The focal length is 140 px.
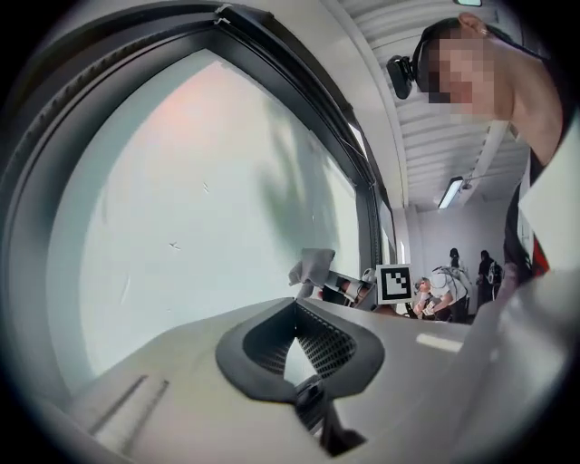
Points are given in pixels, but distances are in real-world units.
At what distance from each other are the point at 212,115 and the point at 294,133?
22.7 centimetres

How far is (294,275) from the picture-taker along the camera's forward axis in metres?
0.248

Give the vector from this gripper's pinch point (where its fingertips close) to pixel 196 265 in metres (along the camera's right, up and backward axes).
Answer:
(-0.121, 0.010, -0.032)

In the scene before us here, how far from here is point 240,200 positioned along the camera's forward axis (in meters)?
0.199

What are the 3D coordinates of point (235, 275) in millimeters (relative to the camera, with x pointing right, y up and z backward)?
(-77, -63, -177)

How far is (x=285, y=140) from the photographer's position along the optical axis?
300 millimetres

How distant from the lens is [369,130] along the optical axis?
1125 millimetres

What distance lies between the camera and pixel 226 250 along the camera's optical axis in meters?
0.173

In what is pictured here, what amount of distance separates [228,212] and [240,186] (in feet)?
0.159

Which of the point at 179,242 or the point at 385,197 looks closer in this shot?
the point at 179,242

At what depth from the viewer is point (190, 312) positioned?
0.413 ft

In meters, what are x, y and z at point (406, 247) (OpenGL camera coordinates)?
(2.320, -0.365, -2.261)

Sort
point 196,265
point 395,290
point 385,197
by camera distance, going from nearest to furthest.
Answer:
point 196,265 → point 395,290 → point 385,197

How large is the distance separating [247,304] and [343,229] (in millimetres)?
410

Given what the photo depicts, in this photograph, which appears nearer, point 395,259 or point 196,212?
point 196,212

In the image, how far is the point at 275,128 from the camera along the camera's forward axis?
0.279 m

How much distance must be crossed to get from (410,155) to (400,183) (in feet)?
1.654

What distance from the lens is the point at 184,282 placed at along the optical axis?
0.129 metres

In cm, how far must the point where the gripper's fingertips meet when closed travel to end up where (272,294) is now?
12.8

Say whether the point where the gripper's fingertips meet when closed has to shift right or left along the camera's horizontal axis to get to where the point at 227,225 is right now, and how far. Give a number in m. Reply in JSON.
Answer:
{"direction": "left", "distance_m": 0.095}

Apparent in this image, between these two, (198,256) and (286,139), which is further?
(286,139)

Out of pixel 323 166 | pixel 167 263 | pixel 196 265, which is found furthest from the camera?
pixel 323 166

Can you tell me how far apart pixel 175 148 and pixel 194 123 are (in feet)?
0.179

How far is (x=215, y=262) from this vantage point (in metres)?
0.160

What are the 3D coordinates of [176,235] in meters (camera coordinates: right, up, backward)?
(-0.131, -0.006, -0.130)

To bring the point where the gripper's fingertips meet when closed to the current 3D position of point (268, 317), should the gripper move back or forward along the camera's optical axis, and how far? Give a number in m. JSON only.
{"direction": "back", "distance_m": 0.036}

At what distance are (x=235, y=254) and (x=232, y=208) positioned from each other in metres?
0.065
